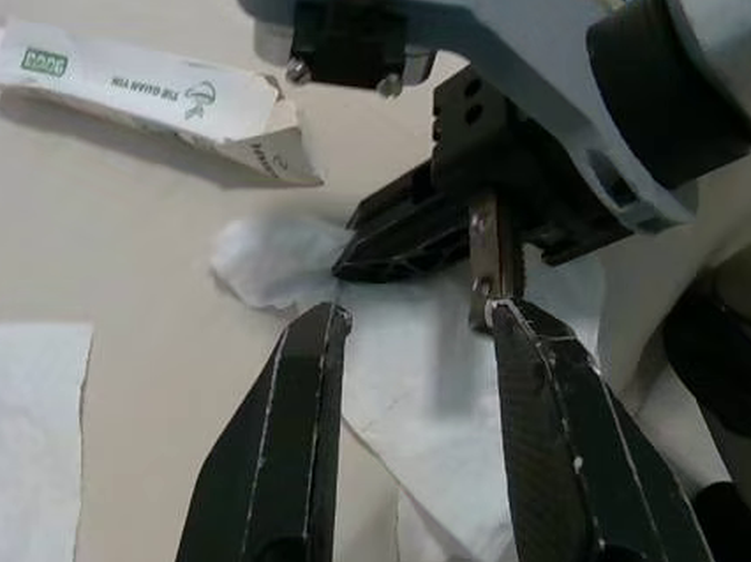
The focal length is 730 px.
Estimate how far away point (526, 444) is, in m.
0.088
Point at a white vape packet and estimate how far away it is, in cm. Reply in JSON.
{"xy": [226, 111], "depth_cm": 28.0}
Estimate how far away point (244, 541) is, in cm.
6.6
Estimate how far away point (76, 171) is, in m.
0.309
